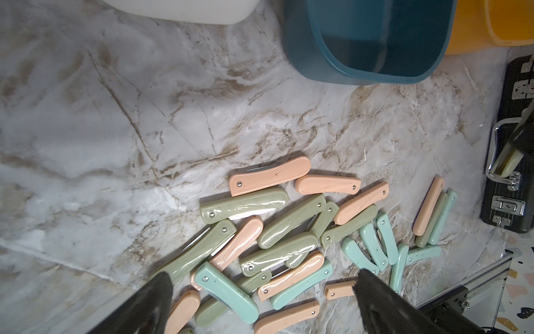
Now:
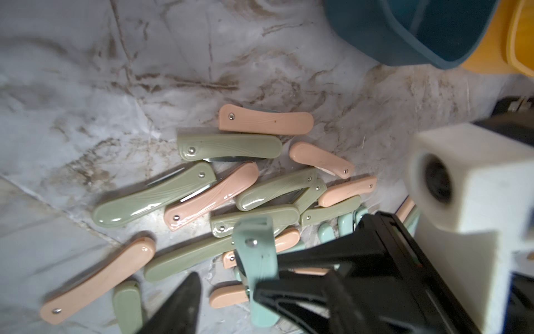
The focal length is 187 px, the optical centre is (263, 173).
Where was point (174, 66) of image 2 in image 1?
[186, 154]
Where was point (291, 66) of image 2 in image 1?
[278, 118]
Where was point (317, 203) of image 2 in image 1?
[333, 222]
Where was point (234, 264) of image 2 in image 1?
[268, 295]
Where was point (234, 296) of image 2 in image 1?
[276, 324]
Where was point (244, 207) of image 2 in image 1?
[264, 246]
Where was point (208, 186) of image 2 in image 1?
[231, 237]
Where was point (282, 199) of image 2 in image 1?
[299, 229]
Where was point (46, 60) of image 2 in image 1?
[100, 183]
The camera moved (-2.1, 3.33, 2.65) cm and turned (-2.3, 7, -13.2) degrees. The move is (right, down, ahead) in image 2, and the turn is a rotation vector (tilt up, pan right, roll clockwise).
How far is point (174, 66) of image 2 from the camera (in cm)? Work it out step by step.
Match in image 1: (186, 154)
Lens distortion: small, but non-square pixels can throw off triangulation
Depth ≈ 14.4 cm
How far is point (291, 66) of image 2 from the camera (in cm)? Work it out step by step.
Match in image 1: (278, 118)
Lens distortion: small, but non-square pixels can throw off triangulation
Depth ≈ 18.0 cm
